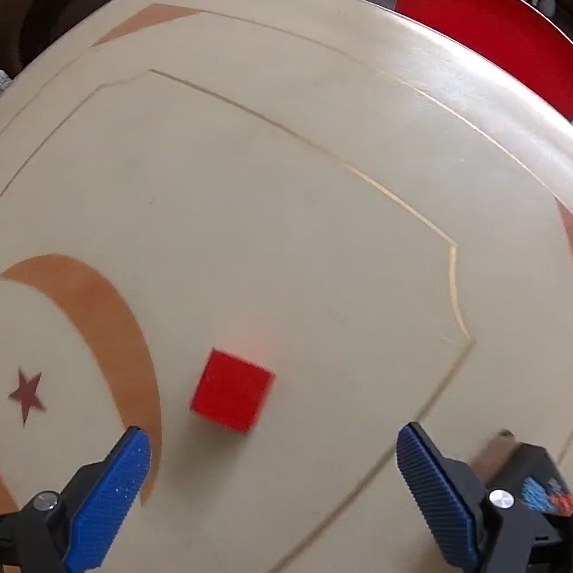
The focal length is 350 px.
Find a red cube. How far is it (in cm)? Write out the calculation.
Position in the image: (232, 391)
Edge pixels: (217, 425), (244, 360)
Apparent size = √((244 − 217)² + (425 − 360)²) = 70 px
Actual size ≈ 3.0 cm
Depth = focal length × actual size ÷ apparent size = 350 × 3.0 ÷ 70 = 15.0 cm
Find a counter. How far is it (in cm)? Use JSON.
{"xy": [333, 199], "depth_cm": 18.8}
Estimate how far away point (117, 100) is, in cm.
21.8
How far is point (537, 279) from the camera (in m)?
0.170
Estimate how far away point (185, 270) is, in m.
0.189
